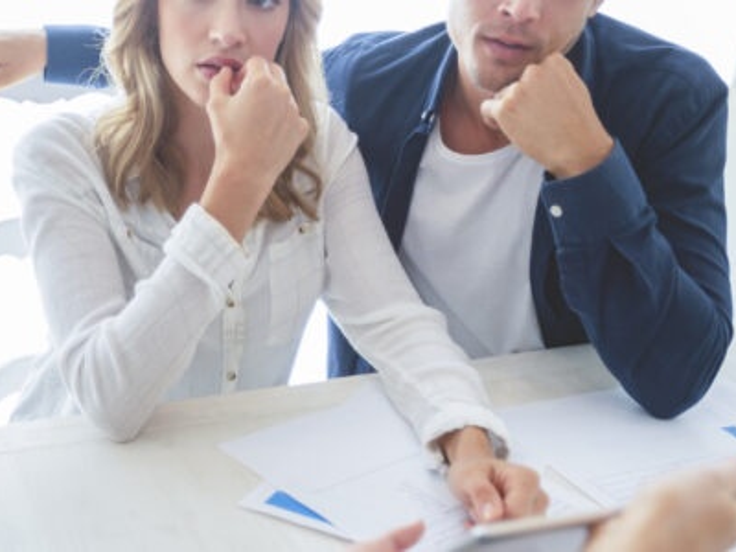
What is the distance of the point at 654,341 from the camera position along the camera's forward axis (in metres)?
1.17

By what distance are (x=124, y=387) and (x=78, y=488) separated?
0.38 ft

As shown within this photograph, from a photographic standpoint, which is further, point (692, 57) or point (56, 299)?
point (692, 57)

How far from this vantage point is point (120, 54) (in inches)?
48.3

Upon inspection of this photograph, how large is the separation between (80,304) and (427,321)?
46 cm

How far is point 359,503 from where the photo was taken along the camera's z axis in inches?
34.5

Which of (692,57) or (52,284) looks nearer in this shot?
(52,284)

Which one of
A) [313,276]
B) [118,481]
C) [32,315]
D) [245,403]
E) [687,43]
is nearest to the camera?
[118,481]

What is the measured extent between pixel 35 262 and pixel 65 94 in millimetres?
471

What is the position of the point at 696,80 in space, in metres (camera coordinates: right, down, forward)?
(0.49, -0.29, 1.35)

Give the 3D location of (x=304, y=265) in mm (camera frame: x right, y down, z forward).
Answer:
(-94, -15, 1260)

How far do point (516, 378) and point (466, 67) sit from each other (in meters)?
0.51

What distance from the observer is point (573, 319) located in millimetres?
1403

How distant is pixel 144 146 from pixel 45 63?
290 millimetres

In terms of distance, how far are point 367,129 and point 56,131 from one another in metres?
0.53

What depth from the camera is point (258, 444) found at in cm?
97

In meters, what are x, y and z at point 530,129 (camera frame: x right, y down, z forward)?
(0.22, -0.20, 1.18)

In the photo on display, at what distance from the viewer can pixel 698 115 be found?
1340mm

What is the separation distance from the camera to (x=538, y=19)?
51.9 inches

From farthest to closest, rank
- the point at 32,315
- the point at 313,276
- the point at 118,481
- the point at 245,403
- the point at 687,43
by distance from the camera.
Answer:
the point at 687,43 → the point at 32,315 → the point at 313,276 → the point at 245,403 → the point at 118,481

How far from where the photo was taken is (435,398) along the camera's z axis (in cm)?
104

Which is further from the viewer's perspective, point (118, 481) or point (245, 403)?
point (245, 403)

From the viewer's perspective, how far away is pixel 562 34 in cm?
136
